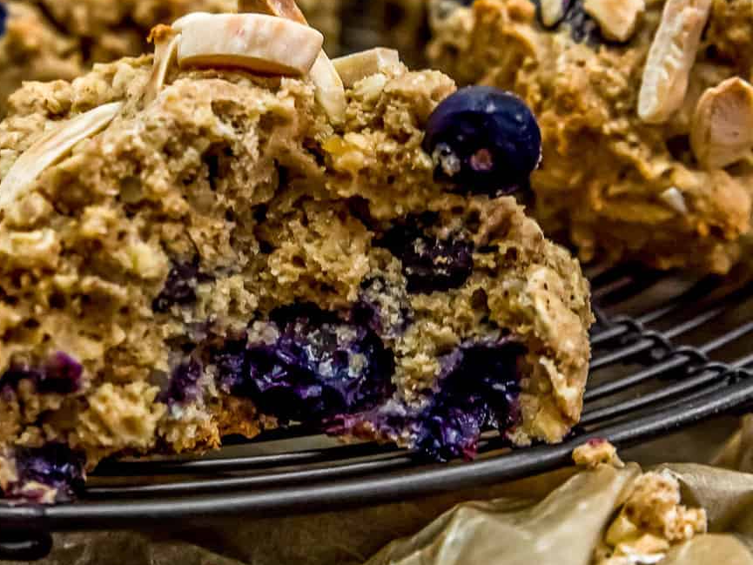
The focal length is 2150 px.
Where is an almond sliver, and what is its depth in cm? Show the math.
Pixel: (248, 43)
Opposite edges: (180, 39), (319, 49)
Span in the image = sqrt((319 - 180)**2 + (49 - 39)**2) = 139 px
Real span ~ 1.4 cm
Depth = focal length * real span / span in the image = 2150 * 1.4 / 139 = 21.7 cm
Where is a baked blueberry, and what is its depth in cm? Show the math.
Pixel: (483, 140)
Opposite edges: (428, 119), (538, 162)
Span in the image = sqrt((538 - 428)**2 + (162 - 119)**2) = 118 px
Real span ~ 1.2 cm
Depth = focal length * real span / span in the image = 2150 * 1.2 / 118 = 21.9 cm
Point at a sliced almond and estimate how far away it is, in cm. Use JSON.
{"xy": [676, 43], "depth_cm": 23.5}
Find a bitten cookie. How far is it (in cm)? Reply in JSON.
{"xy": [246, 258], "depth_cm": 21.8}
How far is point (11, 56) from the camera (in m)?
0.258
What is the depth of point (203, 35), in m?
0.214
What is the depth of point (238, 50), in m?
0.213
